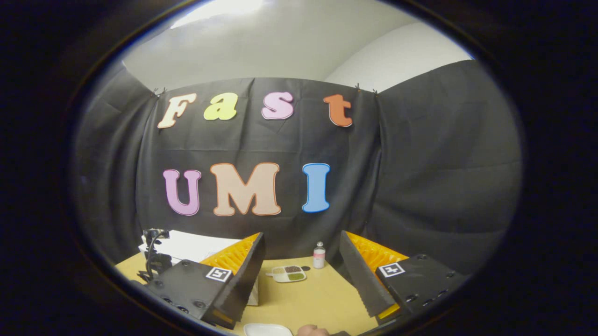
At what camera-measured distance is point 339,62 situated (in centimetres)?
155.4

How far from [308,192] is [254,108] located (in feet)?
2.163

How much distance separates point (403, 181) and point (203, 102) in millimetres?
1360

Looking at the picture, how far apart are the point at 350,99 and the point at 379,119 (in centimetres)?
26.7

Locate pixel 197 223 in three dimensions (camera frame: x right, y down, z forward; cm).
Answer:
(-57.7, 33.6, 65.8)

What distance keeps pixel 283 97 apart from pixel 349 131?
0.493m

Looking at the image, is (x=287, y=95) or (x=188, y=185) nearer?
(x=188, y=185)

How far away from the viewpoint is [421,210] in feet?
1.889

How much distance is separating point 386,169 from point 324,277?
2.649 feet

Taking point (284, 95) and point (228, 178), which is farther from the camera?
point (284, 95)

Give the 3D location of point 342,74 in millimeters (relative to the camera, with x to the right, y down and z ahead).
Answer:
(564, -1473, 1561)

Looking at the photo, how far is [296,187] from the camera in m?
0.819

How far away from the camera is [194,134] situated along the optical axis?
0.699 m

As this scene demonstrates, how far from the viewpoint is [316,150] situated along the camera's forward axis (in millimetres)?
851

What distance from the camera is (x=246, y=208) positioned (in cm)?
74.4

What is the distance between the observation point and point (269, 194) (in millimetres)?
779

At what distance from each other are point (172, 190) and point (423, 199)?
1.372 m

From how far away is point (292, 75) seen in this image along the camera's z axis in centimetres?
195.1

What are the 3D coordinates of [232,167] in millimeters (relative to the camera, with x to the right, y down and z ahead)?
(-363, -22, 748)

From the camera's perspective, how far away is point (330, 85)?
3.039ft
